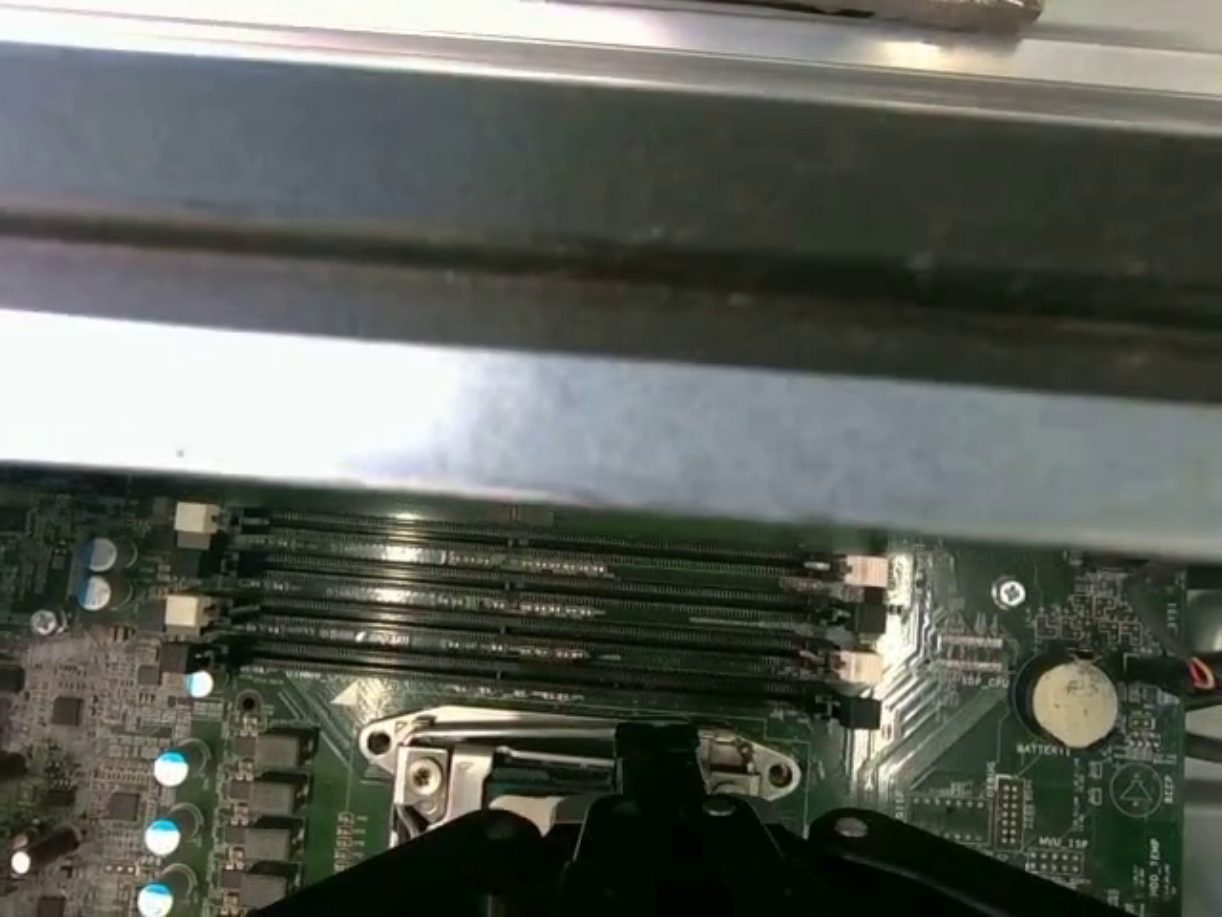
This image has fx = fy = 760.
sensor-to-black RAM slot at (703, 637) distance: 17.7cm
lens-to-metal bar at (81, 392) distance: 3.3cm
